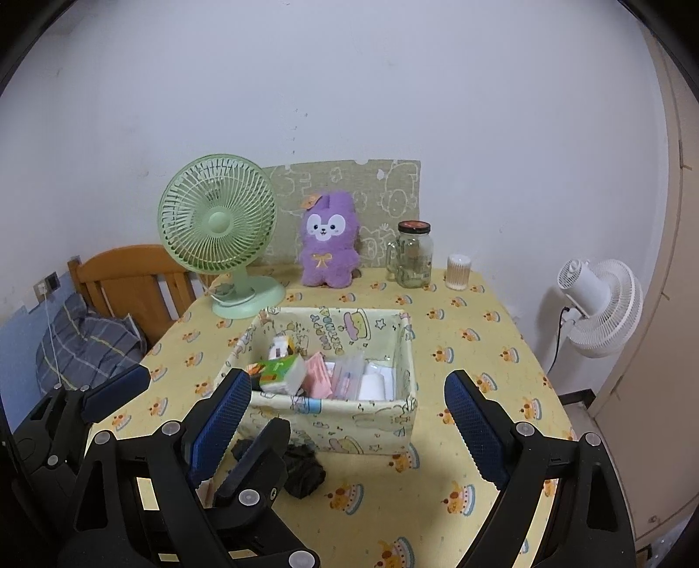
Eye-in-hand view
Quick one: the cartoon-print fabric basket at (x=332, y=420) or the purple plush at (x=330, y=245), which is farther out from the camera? The purple plush.
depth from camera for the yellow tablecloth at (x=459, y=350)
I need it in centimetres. 40.6cm.
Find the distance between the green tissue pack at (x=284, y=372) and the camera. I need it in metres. 0.246m.
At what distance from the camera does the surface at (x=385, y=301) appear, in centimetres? 55.7cm.
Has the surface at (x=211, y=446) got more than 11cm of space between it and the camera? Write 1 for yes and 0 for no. 0
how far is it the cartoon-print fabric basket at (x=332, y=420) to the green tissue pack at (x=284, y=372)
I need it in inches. 2.5in.
